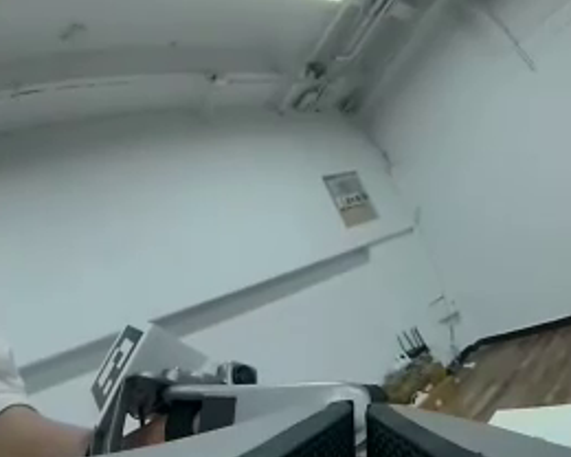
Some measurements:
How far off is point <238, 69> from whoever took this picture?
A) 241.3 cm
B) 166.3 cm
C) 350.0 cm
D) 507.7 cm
A
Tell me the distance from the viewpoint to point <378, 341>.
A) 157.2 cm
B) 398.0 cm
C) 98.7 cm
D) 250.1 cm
D
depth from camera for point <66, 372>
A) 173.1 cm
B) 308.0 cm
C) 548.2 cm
A
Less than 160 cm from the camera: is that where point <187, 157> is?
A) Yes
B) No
B
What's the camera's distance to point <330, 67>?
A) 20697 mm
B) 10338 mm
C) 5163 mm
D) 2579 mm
D
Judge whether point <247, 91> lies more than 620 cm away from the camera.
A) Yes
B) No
B
